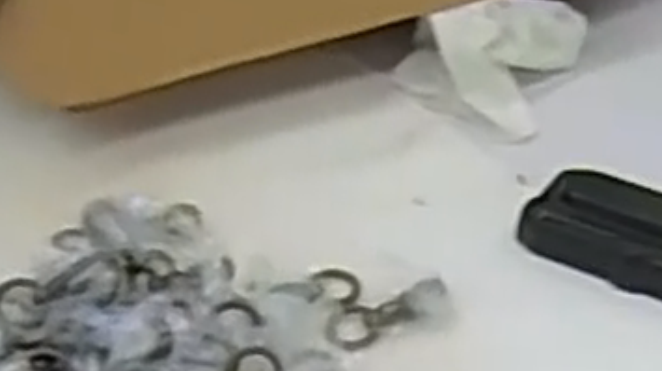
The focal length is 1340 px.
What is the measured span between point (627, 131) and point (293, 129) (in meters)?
0.16

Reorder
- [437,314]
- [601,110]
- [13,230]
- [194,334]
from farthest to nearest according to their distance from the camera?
[601,110], [13,230], [437,314], [194,334]

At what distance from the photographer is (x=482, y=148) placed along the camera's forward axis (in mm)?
640

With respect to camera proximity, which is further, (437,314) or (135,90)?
(135,90)

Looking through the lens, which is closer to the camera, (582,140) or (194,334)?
(194,334)

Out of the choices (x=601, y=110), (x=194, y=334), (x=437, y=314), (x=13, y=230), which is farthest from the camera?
(x=601, y=110)

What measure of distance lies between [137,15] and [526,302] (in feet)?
0.83

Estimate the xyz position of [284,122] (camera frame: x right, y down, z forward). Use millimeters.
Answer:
(-23, -31, 668)

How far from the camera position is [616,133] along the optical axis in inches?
25.39

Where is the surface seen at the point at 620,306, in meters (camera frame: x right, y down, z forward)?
(0.118, 0.049, 0.542)

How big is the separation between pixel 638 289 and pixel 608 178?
0.189ft

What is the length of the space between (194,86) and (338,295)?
0.18 metres

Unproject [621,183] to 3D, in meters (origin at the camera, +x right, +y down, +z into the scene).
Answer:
(0.127, -0.001, 0.580)

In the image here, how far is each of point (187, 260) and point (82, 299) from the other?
1.78 inches

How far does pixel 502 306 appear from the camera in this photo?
54.3 centimetres

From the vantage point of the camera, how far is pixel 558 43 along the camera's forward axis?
698 mm

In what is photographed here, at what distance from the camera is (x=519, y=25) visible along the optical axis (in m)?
0.69

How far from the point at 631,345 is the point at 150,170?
239 millimetres

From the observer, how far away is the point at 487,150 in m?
0.64

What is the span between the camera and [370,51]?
708 mm

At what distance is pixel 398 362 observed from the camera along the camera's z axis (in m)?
0.52

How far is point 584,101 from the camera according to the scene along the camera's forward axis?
66.9 centimetres

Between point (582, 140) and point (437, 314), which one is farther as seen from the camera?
point (582, 140)
